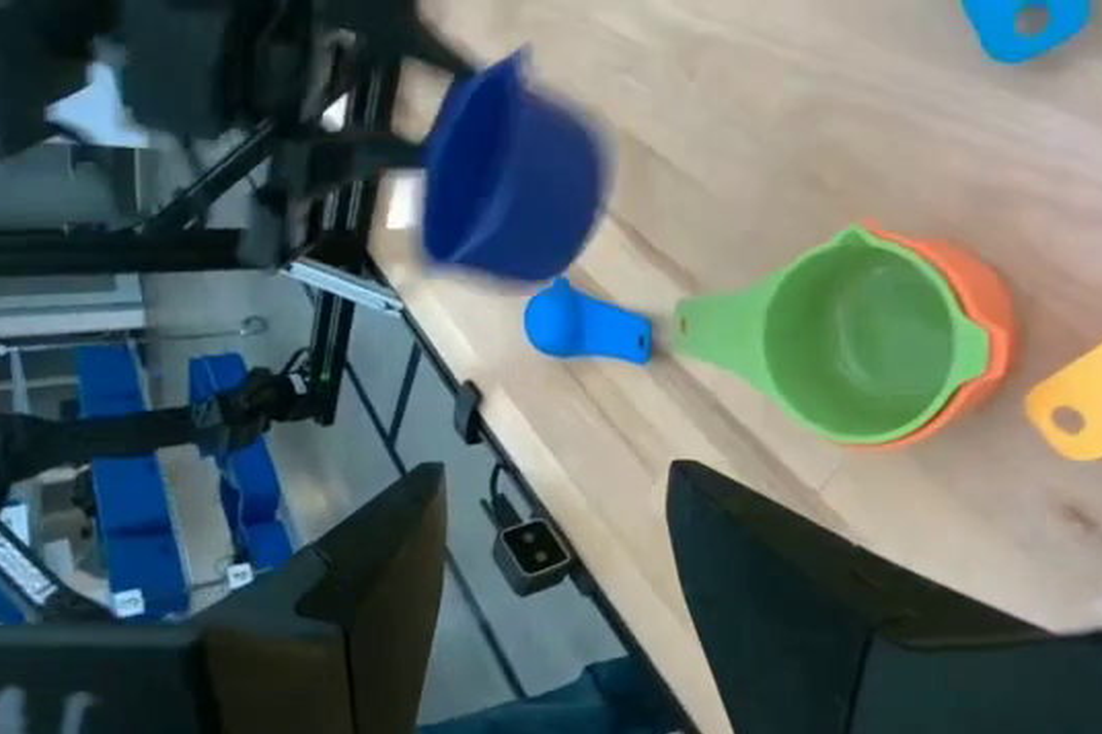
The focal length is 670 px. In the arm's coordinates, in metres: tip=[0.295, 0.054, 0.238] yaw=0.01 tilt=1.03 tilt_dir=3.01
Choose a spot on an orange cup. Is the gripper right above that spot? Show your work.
Orange cup: at (981, 309)
Spot straight below the gripper: (1075, 354)
Error right in the picture ≈ -0.023 m
Error up in the picture ≈ 0.013 m
Picture right, in the arm's axes = (cos(yaw), sin(yaw)) = (cos(0.01), sin(0.01)) = (1.000, 0.010)
Picture up, in the arm's axes = (-sin(yaw), cos(yaw)) = (-0.010, 1.000)
Move = error right × picture right + error up × picture up = -0.023 × (1.000, 0.010) + 0.013 × (-0.010, 1.000) = (-0.023, 0.013) m
New position = tip + move = (0.295, 0.054) + (-0.023, 0.013) = (0.272, 0.067) m
Distance to move = √((-0.023)² + 0.013²) = 0.026 m
Lined up (within 0.02 m)? 0.026 ≥ 0.02, so no
